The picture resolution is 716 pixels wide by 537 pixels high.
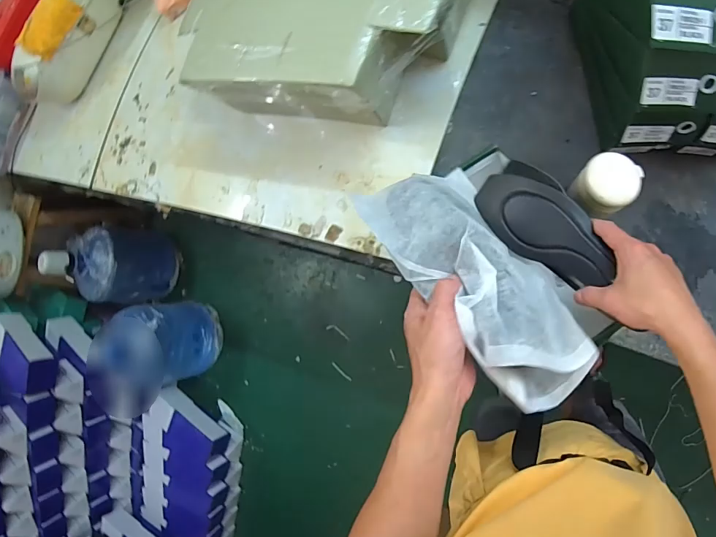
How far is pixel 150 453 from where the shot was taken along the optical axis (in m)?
1.502

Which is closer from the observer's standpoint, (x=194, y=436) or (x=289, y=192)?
(x=289, y=192)

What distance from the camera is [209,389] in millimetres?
1675

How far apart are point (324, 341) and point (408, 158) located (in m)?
0.930

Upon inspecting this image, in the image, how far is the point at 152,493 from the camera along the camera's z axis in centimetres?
148.2

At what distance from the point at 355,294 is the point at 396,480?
111.6 cm

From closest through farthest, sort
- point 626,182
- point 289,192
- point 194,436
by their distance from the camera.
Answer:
1. point 626,182
2. point 289,192
3. point 194,436

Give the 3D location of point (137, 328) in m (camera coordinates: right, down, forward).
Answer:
(-0.737, 0.153, 1.340)

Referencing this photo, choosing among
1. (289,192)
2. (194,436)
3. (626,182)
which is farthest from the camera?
(194,436)

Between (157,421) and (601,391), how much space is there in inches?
58.03

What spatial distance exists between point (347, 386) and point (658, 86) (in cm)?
130.5

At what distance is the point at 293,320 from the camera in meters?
1.585

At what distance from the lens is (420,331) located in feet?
1.328

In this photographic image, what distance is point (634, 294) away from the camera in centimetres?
35.3

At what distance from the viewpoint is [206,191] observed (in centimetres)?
83.2

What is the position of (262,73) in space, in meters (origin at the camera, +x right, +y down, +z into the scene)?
(-0.151, -0.273, 0.585)

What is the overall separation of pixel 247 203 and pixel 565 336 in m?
0.596

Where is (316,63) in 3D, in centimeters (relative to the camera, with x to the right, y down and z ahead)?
(-7.2, -27.0, 55.5)

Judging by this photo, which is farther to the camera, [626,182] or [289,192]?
[289,192]

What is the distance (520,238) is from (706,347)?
9.05 inches

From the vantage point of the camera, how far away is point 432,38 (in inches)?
23.78

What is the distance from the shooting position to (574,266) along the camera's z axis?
0.439m
